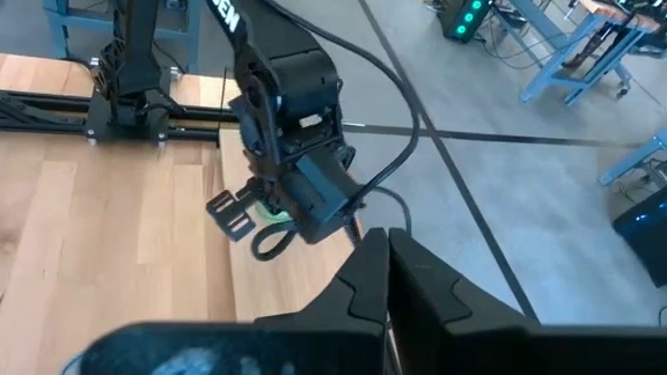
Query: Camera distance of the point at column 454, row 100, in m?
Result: 2.842 metres
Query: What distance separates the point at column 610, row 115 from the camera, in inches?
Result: 141.4 inches
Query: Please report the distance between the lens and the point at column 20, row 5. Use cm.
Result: 208.1 centimetres
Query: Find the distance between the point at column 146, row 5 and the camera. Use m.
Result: 0.480 metres
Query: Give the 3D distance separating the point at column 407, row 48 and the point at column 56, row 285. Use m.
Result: 3.090 metres
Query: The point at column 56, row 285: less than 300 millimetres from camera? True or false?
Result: false
